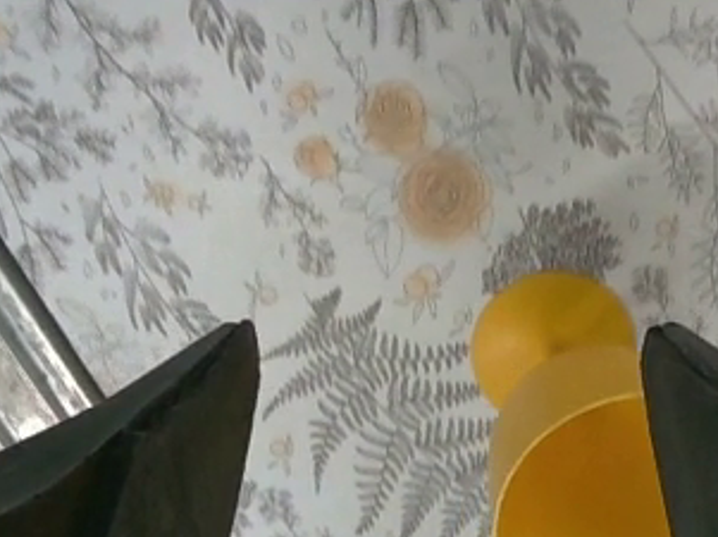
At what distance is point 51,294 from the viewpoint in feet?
1.43

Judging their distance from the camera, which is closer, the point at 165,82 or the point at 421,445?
the point at 165,82

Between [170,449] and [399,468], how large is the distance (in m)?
0.35

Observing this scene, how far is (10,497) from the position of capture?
7.9cm

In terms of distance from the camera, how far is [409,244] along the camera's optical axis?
1.371ft

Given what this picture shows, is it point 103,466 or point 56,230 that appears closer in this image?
point 103,466

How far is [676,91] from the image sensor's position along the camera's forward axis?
1.288ft

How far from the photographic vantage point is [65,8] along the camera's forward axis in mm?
406

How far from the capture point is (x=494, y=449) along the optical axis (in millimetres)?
300

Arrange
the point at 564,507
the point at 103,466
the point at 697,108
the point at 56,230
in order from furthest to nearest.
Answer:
1. the point at 56,230
2. the point at 697,108
3. the point at 564,507
4. the point at 103,466

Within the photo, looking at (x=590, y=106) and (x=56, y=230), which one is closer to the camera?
(x=590, y=106)

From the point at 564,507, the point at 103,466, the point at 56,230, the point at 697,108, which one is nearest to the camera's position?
the point at 103,466

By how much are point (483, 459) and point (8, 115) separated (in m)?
0.26

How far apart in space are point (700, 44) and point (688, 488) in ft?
1.04

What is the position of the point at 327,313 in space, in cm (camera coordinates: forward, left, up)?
(42.8, 1.3, -2.0)

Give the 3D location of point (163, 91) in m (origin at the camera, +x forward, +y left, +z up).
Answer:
(0.411, 0.084, 0.077)

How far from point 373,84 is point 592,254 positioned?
0.404ft

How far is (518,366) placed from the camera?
423 millimetres

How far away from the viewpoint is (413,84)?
1.317 feet

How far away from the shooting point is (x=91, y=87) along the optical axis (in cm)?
41.3

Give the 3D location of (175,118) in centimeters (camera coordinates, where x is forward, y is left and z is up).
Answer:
(41.3, 7.9, 6.6)

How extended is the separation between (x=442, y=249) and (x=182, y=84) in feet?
0.44

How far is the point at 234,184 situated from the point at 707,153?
0.686ft
